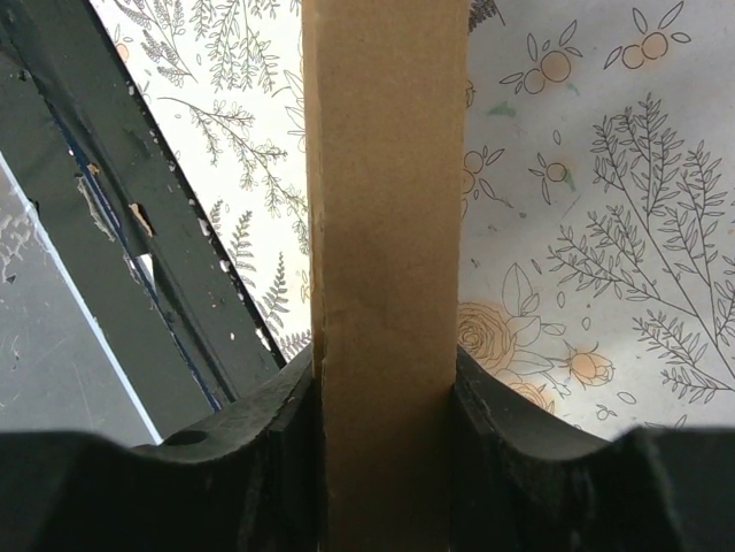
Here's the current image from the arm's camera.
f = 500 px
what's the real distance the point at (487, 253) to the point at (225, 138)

0.154 m.

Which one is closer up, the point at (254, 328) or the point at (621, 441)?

The point at (621, 441).

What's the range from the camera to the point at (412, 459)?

0.103 m.

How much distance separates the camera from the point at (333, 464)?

0.102 m.

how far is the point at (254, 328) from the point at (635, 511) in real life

0.275 m.

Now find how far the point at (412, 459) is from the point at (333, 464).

0.017 m.

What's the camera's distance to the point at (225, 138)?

0.273 m.

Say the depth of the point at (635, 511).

0.035 m.

